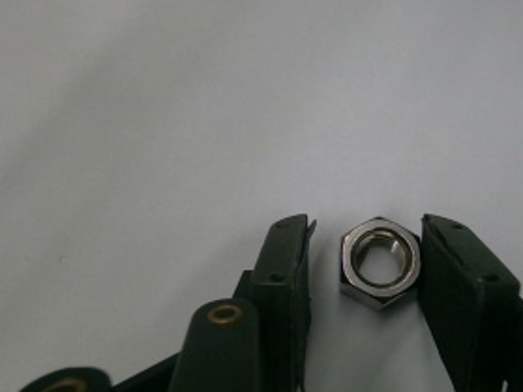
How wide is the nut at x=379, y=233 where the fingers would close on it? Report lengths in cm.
1.7 cm.
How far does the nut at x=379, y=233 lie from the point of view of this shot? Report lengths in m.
0.091 m.
